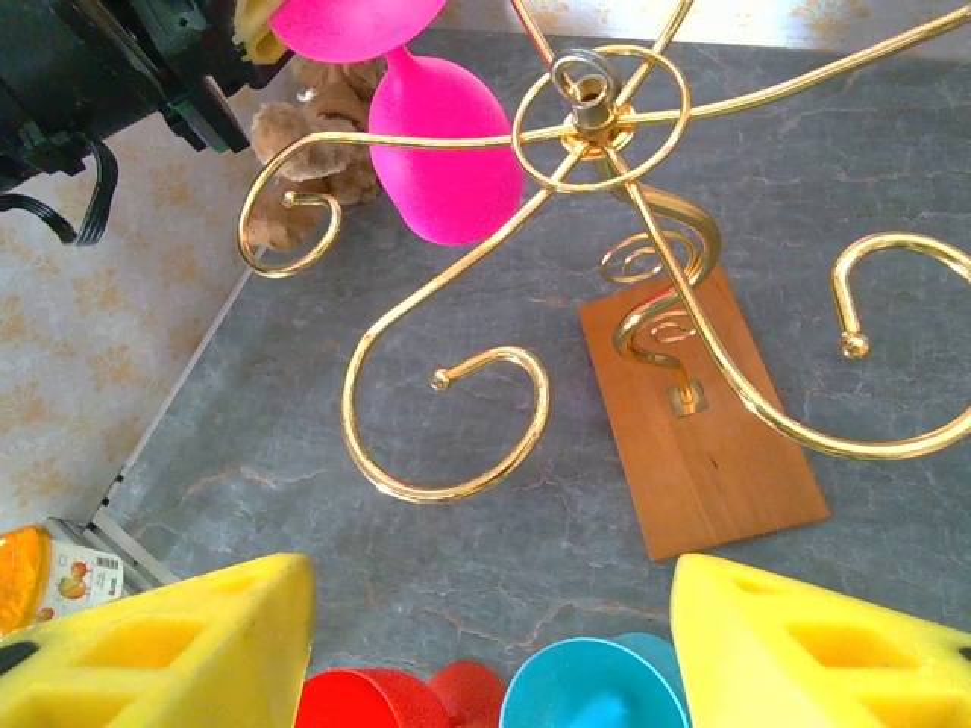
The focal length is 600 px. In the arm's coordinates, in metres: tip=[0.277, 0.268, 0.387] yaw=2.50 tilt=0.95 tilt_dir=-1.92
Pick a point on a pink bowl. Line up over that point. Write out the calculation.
Pink bowl: at (331, 31)
Spot straight below the gripper: (694, 625)
Gap right in the picture ≈ -0.070 m
Gap up in the picture ≈ 0.192 m
Picture right, in the arm's axes = (cos(yaw), sin(yaw)) = (cos(2.50), sin(2.50)) = (-0.801, 0.598)
Picture up, in the arm's axes = (-sin(yaw), cos(yaw)) = (-0.598, -0.801)
Move = gap right × picture right + gap up × picture up = -0.070 × (-0.801, 0.598) + 0.192 × (-0.598, -0.801) = (-0.059, -0.196) m
Goal = tip + move = (0.277, 0.268) + (-0.059, -0.196) = (0.218, 0.072) m
Length of the move = √((-0.059)² + (-0.196)²) = 0.205 m
Lined up before the move (within 0.02 m)? 0.205 ≥ 0.02, so no
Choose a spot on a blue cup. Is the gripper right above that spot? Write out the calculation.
Blue cup: at (584, 681)
Spot straight below the gripper: (694, 625)
Gap right in the picture ≈ -0.054 m
Gap up in the picture ≈ -0.030 m
Picture right, in the arm's axes = (cos(yaw), sin(yaw)) = (cos(2.50), sin(2.50)) = (-0.801, 0.598)
Picture up, in the arm's axes = (-sin(yaw), cos(yaw)) = (-0.598, -0.801)
Move = gap right × picture right + gap up × picture up = -0.054 × (-0.801, 0.598) + (-0.030) × (-0.598, -0.801) = (0.061, -0.008) m
Goal = tip + move = (0.277, 0.268) + (0.061, -0.008) = (0.338, 0.260) m
Length of the move = √(0.061² + (-0.008)²) = 0.062 m
Lined up (within 0.02 m)? 0.062 ≥ 0.02, so no
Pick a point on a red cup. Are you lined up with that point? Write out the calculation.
Red cup: at (342, 698)
Spot straight below the gripper: (694, 625)
Gap right in the picture ≈ -0.188 m
Gap up in the picture ≈ -0.039 m
Picture right, in the arm's axes = (cos(yaw), sin(yaw)) = (cos(2.50), sin(2.50)) = (-0.801, 0.598)
Picture up, in the arm's axes = (-sin(yaw), cos(yaw)) = (-0.598, -0.801)
Move = gap right × picture right + gap up × picture up = -0.188 × (-0.801, 0.598) + (-0.039) × (-0.598, -0.801) = (0.174, -0.081) m
Goal = tip + move = (0.277, 0.268) + (0.174, -0.081) = (0.451, 0.187) m
Length of the move = √(0.174² + (-0.081)²) = 0.192 m
Lined up (within 0.02 m)? 0.192 ≥ 0.02, so no
